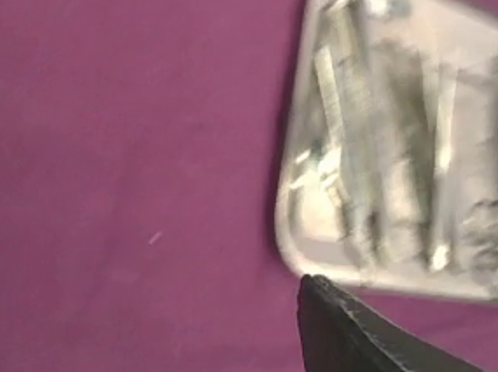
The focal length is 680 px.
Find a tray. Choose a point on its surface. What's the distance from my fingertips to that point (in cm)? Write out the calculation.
Where the fingertips would meet: at (137, 286), depth: about 14.8 cm
Tray: at (296, 168), depth: about 33.0 cm
Ahead = object depth - fingertip depth = 33.0 - 14.8 = 18.2 cm
Right of the fingertips: about 6.6 cm
Down from the fingertips: about -2.7 cm
Distance = sqrt(ahead^2 + right^2 + down^2) = sqrt(18.2^2 + 6.6^2 + (-2.7)^2) = 19.5 cm
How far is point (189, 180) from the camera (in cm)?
30.1
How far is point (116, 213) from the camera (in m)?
0.284
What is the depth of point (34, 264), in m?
0.267
